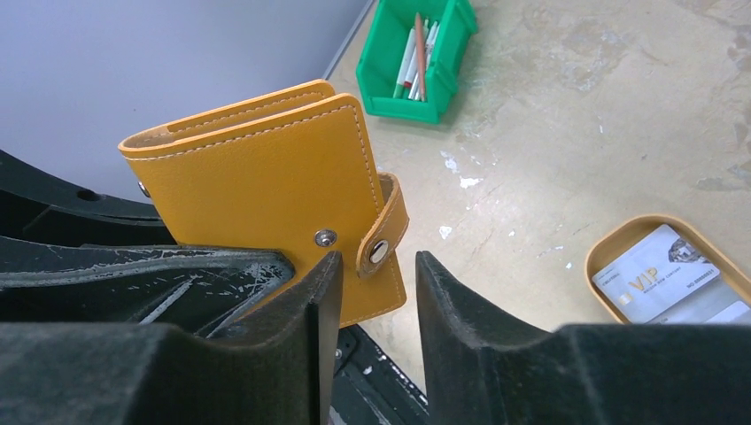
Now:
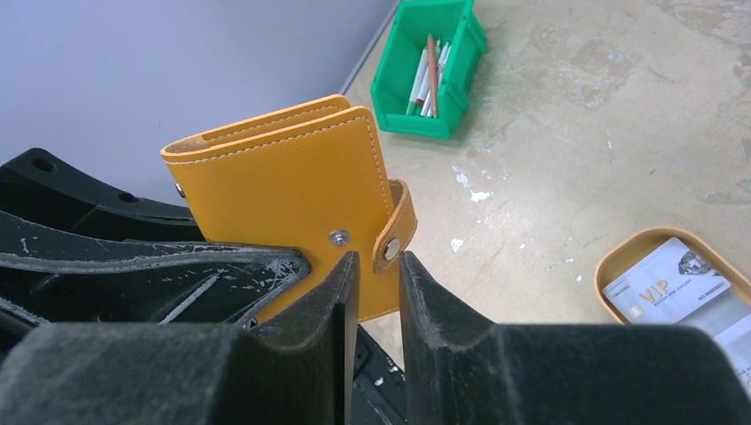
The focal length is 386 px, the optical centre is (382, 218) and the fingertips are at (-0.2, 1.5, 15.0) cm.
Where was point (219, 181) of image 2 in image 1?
[187, 178]
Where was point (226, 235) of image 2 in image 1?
[198, 238]
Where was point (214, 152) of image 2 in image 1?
[180, 147]
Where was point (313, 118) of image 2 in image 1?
[294, 107]
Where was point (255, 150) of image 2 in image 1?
[227, 143]
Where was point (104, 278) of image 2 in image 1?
[59, 289]
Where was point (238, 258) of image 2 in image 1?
[213, 263]
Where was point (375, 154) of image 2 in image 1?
[364, 147]
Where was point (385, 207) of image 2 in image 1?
[375, 204]
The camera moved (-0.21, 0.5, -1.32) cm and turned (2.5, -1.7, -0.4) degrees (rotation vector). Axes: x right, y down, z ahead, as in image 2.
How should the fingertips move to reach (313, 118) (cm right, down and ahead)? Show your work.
In image 1: (294, 107)
Lens distortion: small
With the camera's turn undone = (294, 107) rotated by (-2.5, 1.7, 0.4) degrees = (308, 125)
Disparity in y = 125 - 118 = 7 px, too small to triangulate
Estimated depth ~ 14.8 cm
Right of the camera = (x - centre x) * depth / focal length = (313 - 382) * 14.8 / 386 = -2.6 cm
Down from the camera = (y - centre y) * depth / focal length = (118 - 218) * 14.8 / 386 = -3.8 cm
Offset = (right, down, depth) - fingertips = (-2.6, -3.8, 14.8) - (-0.2, 1.5, 15.0) = (-2.4, -5.3, -0.2) cm
Between the fingers? no
